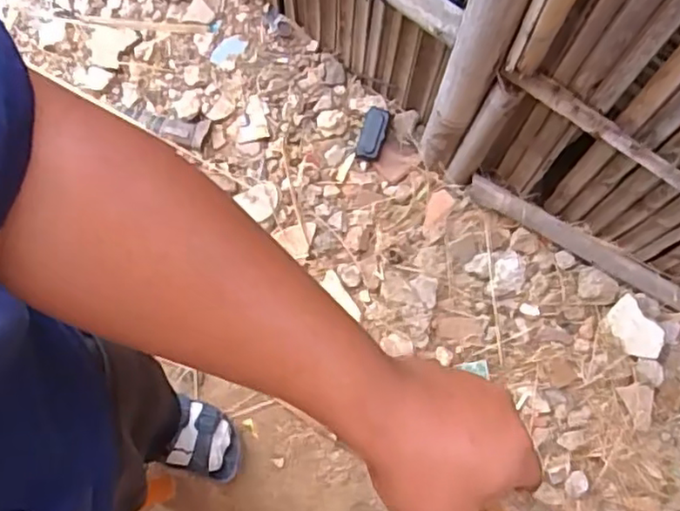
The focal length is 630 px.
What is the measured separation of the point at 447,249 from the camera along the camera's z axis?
1263 mm

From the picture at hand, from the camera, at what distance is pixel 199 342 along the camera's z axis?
0.316m

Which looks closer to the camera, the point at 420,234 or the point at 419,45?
the point at 419,45

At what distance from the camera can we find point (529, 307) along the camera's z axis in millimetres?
1249

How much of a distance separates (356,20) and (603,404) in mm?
857

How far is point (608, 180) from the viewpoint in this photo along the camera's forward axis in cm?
108.7

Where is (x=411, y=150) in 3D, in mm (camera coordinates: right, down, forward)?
(149, -221, 1293)

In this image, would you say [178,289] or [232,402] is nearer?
[178,289]

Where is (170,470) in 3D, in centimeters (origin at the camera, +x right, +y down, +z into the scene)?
(-30.7, 38.4, 120.9)

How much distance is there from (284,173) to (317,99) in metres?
0.174

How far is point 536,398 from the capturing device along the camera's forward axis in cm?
122.0

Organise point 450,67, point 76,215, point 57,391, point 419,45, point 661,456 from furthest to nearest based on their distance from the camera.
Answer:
point 661,456
point 419,45
point 450,67
point 57,391
point 76,215

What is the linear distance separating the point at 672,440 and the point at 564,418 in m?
0.210

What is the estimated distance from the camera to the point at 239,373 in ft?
1.062

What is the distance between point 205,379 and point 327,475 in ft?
0.949

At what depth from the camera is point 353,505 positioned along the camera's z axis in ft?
3.964

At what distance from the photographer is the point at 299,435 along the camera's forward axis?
1229 mm

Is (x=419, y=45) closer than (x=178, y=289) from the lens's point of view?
No

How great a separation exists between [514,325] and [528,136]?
0.375 m

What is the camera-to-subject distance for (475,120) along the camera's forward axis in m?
1.065

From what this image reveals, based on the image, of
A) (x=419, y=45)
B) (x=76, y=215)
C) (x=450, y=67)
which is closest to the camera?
(x=76, y=215)

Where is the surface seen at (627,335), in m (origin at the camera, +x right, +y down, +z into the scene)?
(0.553, 0.149, 1.222)

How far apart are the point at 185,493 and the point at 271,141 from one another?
2.252 feet
